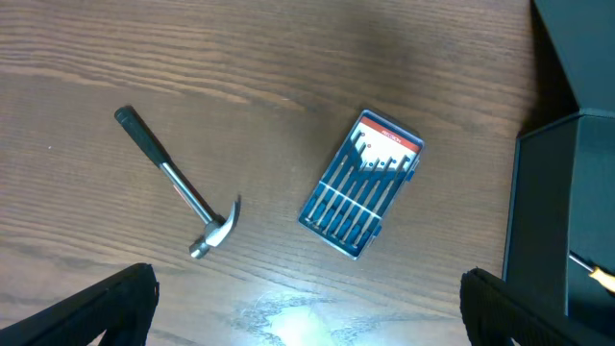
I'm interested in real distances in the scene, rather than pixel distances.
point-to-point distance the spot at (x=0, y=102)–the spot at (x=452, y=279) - 52.9 centimeters
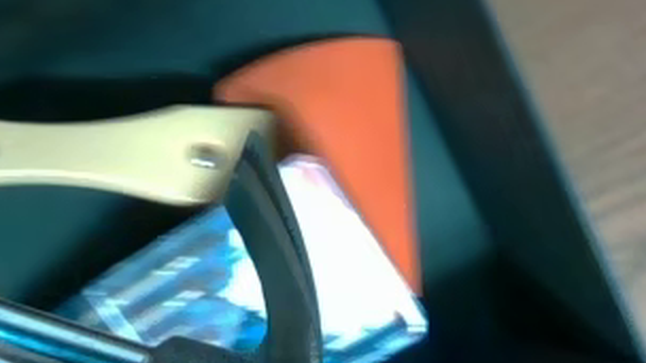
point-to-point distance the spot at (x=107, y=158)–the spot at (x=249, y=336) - 7.5 centimeters
